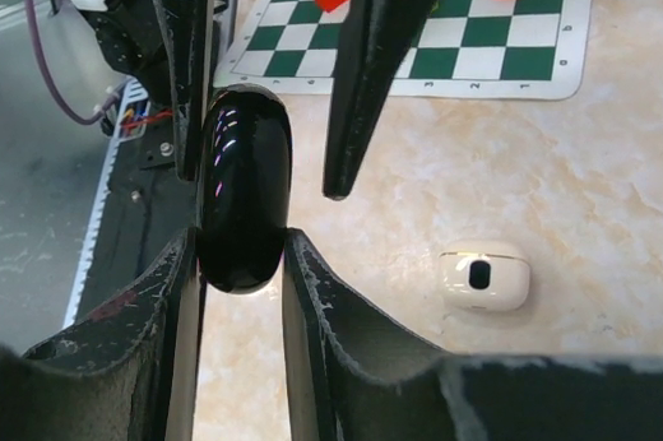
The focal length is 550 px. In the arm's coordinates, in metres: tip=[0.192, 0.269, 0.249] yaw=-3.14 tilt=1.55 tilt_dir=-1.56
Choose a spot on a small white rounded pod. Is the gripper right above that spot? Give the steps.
Small white rounded pod: at (483, 277)
Spot straight below the gripper: (244, 241)
Gap right in the image ≈ 0.070 m
Gap up in the image ≈ 0.079 m (measured parallel to the ground, though from here the point appears below the landing spot)
Image right, in the arm's axes = (cos(yaw), sin(yaw)) = (cos(-3.14), sin(-3.14)) = (-1.000, -0.002)
Image up, in the arm's axes = (-sin(yaw), cos(yaw)) = (0.002, -1.000)
Move = gap right × image right + gap up × image up = 0.070 × (-1.000, -0.002) + 0.079 × (0.002, -1.000) = (-0.070, -0.079) m
Target = tip + move = (0.192, 0.269) + (-0.070, -0.079) = (0.122, 0.190) m
Distance to move = √((-0.070)² + (-0.079)²) = 0.106 m
Lined up (within 0.02 m)? 0.106 ≥ 0.02, so no
